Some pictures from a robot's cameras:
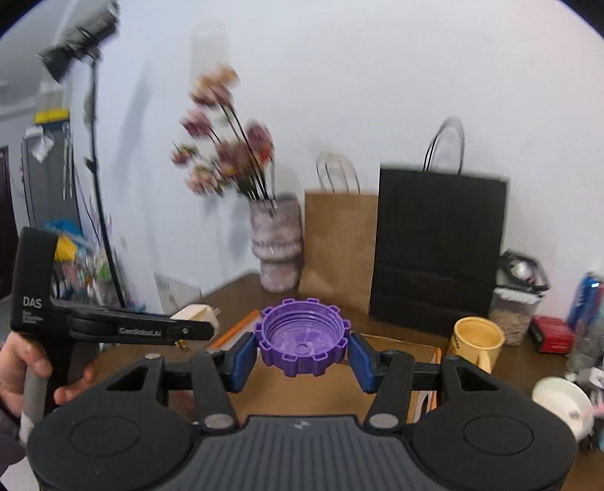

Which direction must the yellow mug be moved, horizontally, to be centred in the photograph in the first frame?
left
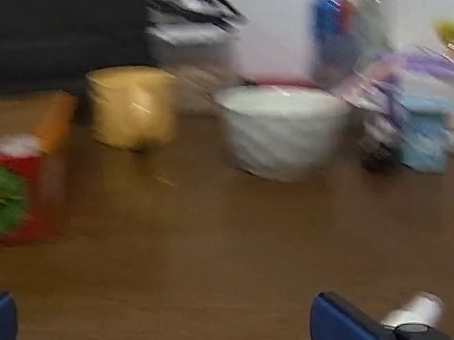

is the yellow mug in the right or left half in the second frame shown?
left
